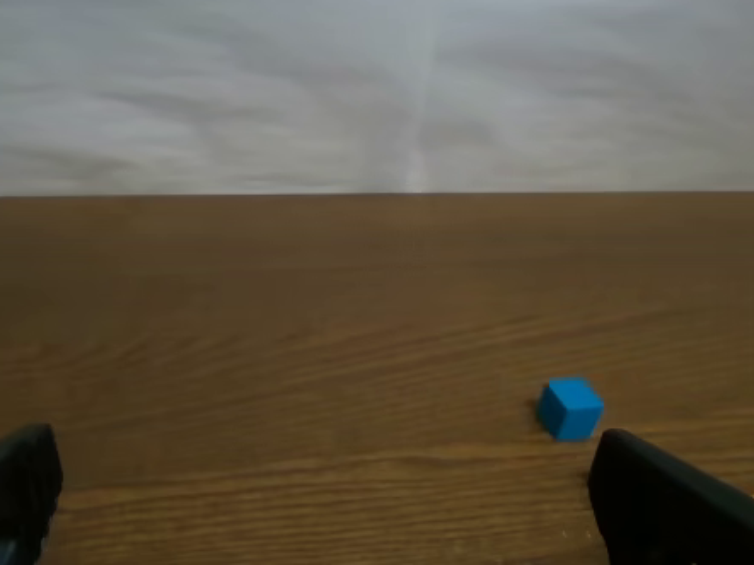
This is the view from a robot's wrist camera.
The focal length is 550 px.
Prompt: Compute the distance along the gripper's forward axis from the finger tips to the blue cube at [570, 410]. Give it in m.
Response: approx. 0.197 m

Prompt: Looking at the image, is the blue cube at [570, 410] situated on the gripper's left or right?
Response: right

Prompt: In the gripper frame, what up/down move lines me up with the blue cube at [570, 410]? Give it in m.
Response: 0.158 m down

